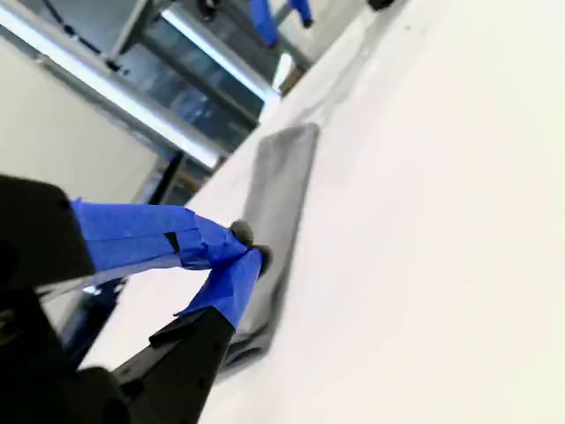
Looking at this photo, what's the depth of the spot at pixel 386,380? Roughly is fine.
around 17 centimetres

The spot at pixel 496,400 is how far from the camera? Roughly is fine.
around 13 centimetres

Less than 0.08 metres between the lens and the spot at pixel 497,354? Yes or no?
no

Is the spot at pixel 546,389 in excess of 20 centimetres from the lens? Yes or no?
no

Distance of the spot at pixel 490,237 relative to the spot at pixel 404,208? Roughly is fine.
around 5 centimetres

